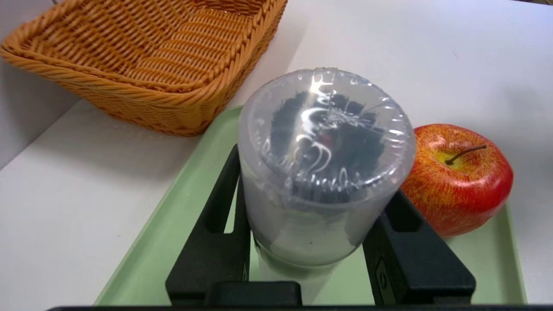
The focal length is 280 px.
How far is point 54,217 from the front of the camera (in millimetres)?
231

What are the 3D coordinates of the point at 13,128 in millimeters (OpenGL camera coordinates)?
(-243, 27, -255)

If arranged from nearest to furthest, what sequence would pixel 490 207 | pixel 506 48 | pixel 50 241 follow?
1. pixel 490 207
2. pixel 50 241
3. pixel 506 48

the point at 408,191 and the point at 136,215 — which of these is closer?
the point at 408,191

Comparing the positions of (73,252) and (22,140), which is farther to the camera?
(22,140)

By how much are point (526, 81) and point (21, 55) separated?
1.703ft

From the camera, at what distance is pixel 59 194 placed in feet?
0.798

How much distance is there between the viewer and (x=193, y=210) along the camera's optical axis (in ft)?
0.763

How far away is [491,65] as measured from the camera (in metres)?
0.356

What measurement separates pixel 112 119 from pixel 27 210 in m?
0.111

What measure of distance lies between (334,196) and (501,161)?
0.543 ft

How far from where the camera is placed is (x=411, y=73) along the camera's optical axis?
1.134ft

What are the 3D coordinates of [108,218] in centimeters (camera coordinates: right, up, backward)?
(-14.0, -5.1, -23.0)

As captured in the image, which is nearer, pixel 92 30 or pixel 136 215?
pixel 136 215

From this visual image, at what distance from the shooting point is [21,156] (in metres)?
0.265

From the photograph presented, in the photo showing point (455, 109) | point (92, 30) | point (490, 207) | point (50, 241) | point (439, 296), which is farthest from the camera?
point (455, 109)

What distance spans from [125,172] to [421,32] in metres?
0.429

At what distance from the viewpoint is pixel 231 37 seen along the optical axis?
0.378 metres

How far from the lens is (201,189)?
0.244 metres

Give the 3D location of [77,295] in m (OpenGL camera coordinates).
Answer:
(-0.140, -0.098, -0.195)

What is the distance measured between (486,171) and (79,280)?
0.944ft

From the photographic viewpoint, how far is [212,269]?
0.077 m

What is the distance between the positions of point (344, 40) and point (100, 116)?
32.2 cm
